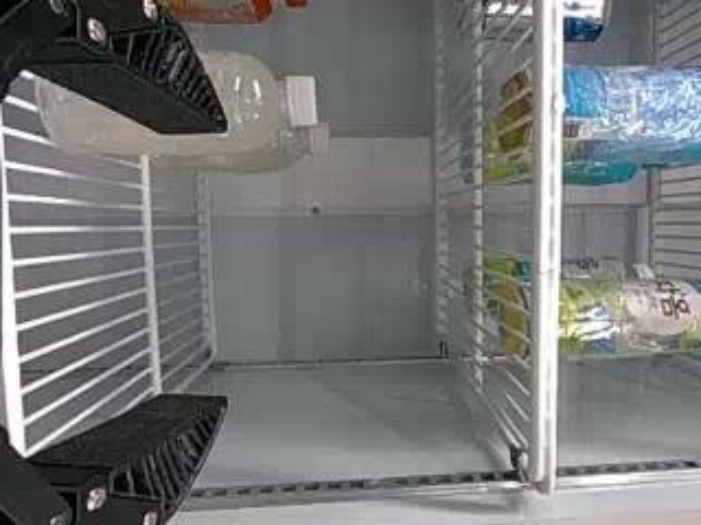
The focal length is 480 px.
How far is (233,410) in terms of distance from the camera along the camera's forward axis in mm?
449

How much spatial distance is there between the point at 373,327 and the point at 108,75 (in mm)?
490

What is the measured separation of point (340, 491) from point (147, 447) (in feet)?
0.650

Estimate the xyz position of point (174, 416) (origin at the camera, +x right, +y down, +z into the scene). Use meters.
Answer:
(-0.054, 0.048, 0.154)

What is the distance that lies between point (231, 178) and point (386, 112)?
0.203 meters

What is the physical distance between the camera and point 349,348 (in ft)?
1.975

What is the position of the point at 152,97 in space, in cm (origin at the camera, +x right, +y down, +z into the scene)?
(-6.2, -5.2, 15.6)

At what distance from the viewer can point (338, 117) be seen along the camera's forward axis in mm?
578

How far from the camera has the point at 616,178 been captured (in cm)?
42.4

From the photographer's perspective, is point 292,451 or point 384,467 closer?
point 384,467

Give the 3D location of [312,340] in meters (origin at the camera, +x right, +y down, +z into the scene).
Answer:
(-0.046, 0.097, 0.602)

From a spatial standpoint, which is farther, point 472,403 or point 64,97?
point 472,403

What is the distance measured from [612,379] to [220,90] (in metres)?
0.473

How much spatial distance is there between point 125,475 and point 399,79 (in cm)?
53.9

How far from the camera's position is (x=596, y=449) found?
0.337m

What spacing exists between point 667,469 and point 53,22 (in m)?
0.381

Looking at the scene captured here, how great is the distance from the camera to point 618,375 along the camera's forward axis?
50.0 centimetres

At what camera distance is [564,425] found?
380mm

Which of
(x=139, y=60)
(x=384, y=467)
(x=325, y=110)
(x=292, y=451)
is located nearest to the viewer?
(x=139, y=60)

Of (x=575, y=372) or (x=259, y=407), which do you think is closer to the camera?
(x=259, y=407)

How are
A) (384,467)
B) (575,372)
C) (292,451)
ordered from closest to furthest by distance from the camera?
(384,467), (292,451), (575,372)

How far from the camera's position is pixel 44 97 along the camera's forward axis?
28.4 centimetres

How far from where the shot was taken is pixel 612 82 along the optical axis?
11.29 inches
